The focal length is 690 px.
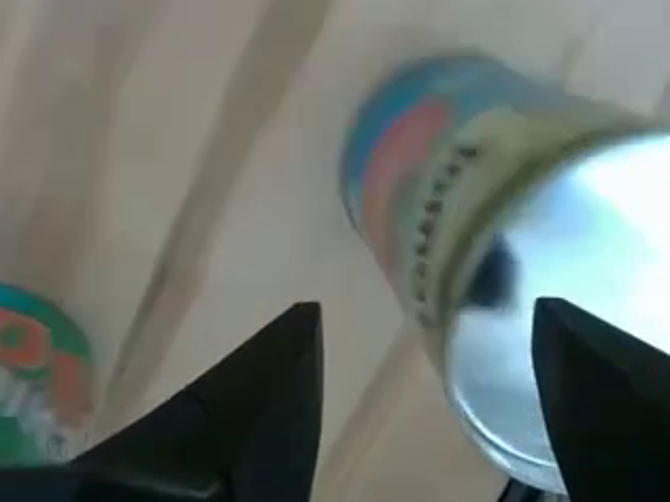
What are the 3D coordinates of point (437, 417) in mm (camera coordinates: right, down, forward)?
(35, 56, 236)

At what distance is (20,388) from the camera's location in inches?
6.56

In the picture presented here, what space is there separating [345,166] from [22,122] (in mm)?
85

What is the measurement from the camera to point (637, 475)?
0.240ft

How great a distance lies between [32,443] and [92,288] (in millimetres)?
52

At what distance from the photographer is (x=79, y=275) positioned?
19.7cm

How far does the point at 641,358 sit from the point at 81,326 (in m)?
0.164

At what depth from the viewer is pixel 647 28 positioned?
0.194 meters

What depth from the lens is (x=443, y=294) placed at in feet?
0.385

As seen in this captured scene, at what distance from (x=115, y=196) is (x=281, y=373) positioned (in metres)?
0.126

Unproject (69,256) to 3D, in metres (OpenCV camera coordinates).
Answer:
(-0.073, 0.001, 0.194)

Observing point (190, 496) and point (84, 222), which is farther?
point (84, 222)

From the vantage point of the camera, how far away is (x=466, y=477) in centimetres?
24.8

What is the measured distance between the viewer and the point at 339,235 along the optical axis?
0.669ft

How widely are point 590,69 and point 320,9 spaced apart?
0.081 metres

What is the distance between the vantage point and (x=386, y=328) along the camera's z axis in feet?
0.719

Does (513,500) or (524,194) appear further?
(513,500)

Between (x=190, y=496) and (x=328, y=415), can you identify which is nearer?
(x=190, y=496)

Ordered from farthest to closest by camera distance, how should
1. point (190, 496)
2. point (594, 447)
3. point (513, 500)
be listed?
point (513, 500)
point (594, 447)
point (190, 496)

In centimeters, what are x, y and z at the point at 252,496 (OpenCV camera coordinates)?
(-0.8, 2.3, 6.6)

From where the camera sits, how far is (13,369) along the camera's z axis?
6.66 inches

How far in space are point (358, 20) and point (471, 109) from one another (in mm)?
54

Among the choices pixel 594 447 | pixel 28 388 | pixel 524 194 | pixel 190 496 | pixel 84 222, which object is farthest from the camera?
pixel 84 222
